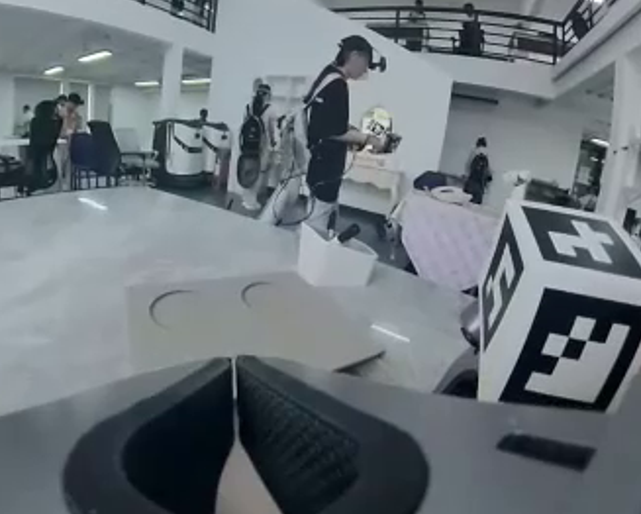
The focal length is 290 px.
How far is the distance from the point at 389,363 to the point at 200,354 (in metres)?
0.217

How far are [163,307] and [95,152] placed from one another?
3.216 m

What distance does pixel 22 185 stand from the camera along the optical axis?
172.0 cm

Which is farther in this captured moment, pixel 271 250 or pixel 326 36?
pixel 326 36

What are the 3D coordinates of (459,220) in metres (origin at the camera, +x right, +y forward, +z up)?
(0.645, 1.380, 0.150)

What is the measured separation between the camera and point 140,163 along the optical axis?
3024 mm

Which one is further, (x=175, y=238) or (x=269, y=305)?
(x=175, y=238)

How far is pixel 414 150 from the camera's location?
3771mm

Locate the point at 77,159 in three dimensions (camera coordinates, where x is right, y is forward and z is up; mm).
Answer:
(-2659, 2392, 1036)

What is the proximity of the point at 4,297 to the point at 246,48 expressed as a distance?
15.848ft

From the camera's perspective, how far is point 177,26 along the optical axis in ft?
10.629

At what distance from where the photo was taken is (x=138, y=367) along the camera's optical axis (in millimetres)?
199

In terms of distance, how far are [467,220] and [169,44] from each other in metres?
4.569

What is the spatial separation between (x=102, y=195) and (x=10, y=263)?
0.532 metres

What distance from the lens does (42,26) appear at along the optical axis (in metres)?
1.806

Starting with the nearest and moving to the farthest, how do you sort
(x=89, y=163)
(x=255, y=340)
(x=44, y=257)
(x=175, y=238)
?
(x=255, y=340) < (x=44, y=257) < (x=175, y=238) < (x=89, y=163)

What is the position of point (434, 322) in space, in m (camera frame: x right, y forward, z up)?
(0.172, 0.462, -0.100)

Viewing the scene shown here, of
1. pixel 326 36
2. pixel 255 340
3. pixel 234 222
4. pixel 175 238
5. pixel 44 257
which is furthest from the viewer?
pixel 326 36

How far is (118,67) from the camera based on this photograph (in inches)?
136.48

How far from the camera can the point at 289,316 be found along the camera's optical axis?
32.4 centimetres

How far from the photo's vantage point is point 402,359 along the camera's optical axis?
0.365 meters

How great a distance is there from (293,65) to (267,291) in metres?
4.246

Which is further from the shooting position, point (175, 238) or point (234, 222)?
point (234, 222)
